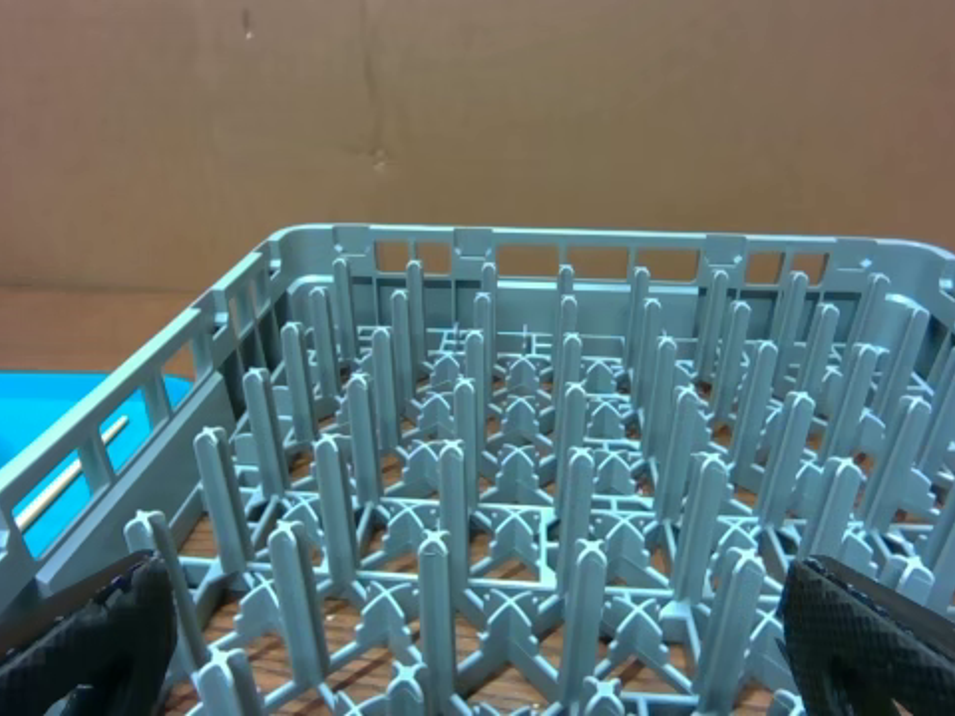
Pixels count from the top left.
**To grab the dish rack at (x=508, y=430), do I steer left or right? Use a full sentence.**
The lateral correction needed for the dish rack is to the right.

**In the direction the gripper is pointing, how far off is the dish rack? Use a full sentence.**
Looking down the gripper's axis, the fingertips are behind the dish rack by 279 mm.

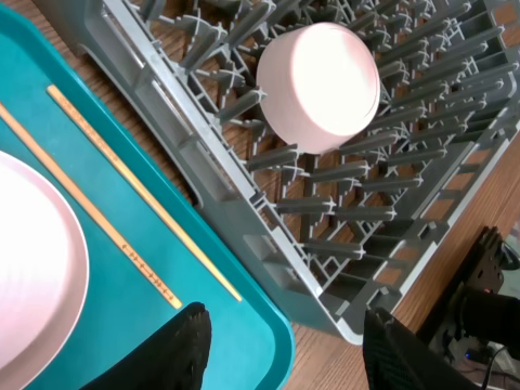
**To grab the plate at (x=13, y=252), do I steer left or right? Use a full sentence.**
The lateral correction needed for the plate is to the left.

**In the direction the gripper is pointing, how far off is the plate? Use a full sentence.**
Looking down the gripper's axis, the fingertips are behind the plate by 133 mm.

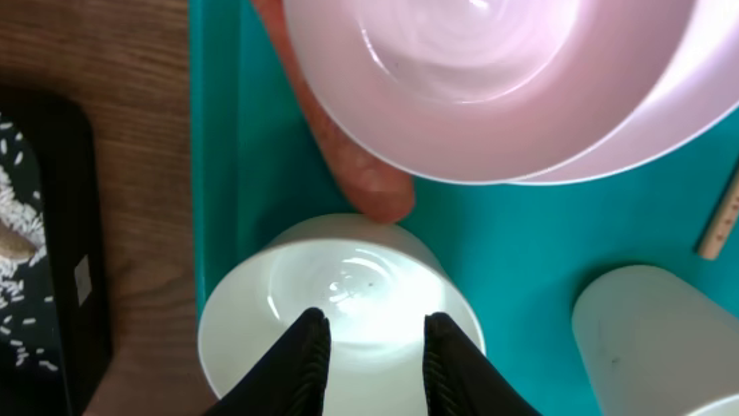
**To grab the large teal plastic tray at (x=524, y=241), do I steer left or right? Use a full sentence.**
The lateral correction needed for the large teal plastic tray is to the right.

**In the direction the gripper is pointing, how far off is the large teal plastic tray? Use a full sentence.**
Looking down the gripper's axis, the fingertips are behind the large teal plastic tray by 103 mm.

